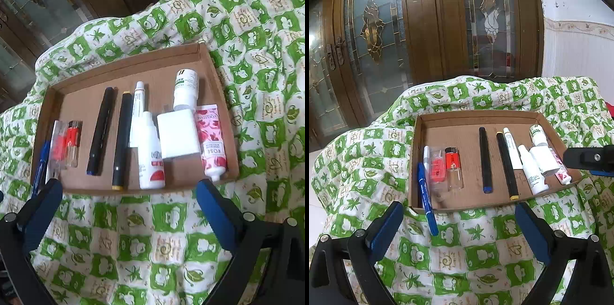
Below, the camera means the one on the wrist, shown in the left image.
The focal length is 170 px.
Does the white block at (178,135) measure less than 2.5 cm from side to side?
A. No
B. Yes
A
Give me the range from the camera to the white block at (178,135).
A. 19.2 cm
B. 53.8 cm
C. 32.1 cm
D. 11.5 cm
A
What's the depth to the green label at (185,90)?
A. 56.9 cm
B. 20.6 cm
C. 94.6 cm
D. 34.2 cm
B
